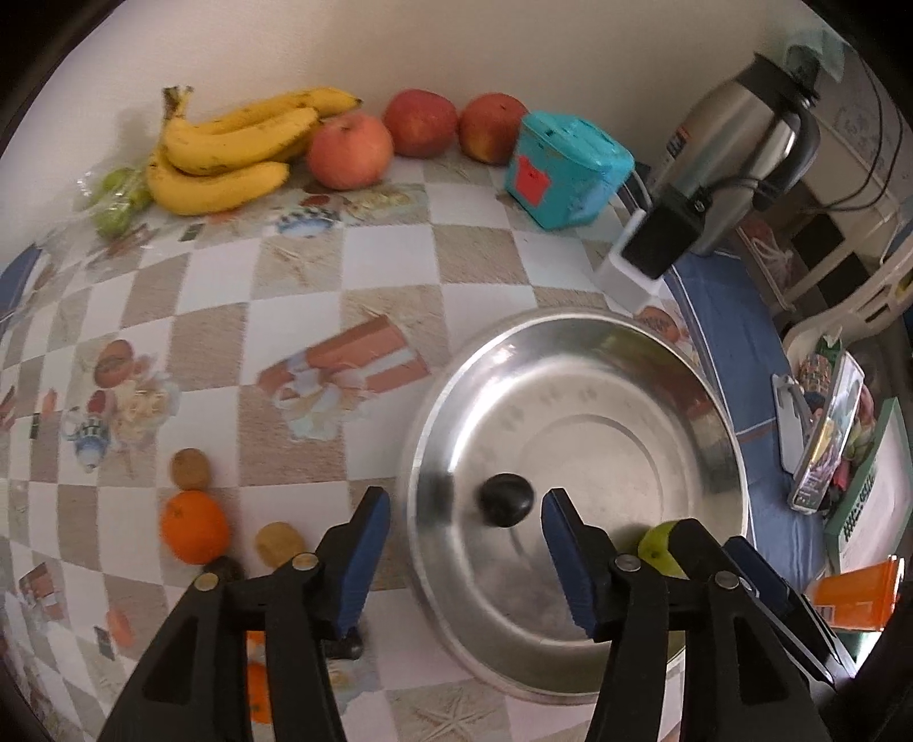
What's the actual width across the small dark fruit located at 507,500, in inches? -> ~1.2 inches
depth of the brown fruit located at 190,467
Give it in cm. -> ~14.4 centimetres
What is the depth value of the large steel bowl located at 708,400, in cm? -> ~20.5 centimetres
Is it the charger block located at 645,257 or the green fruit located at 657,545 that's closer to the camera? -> the green fruit
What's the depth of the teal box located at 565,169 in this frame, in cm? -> ~21.0 centimetres
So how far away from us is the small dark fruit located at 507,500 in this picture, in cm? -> ~17.0 centimetres
